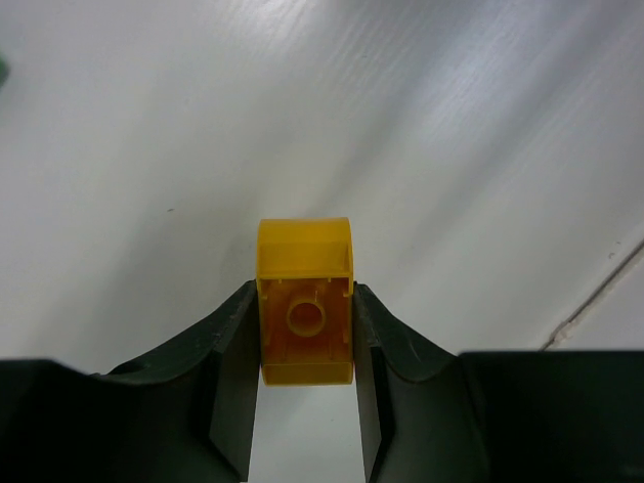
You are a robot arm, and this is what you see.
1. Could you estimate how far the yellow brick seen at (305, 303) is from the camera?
Depth: 13.5 cm.
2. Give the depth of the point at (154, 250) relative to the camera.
The point at (154, 250) sits about 18.9 cm away.
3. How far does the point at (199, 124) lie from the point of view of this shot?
It's 17.2 cm away.
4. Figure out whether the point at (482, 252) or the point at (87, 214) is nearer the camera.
The point at (87, 214) is closest.
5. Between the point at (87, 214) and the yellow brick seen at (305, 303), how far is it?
My estimate is 11.3 cm.
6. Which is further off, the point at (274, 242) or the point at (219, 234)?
The point at (219, 234) sits farther back.
